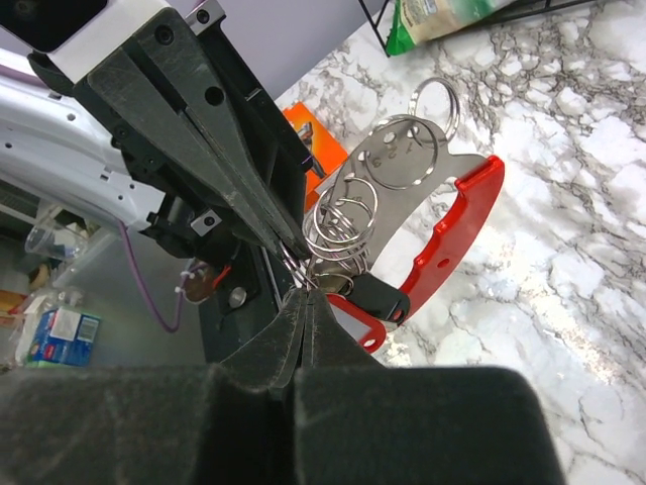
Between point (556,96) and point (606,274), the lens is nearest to point (606,274).
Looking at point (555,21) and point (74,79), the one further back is point (555,21).
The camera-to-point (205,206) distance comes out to 9 inches.
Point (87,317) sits 28 inches from the camera.
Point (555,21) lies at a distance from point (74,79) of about 20 inches.
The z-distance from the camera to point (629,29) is 16 inches.
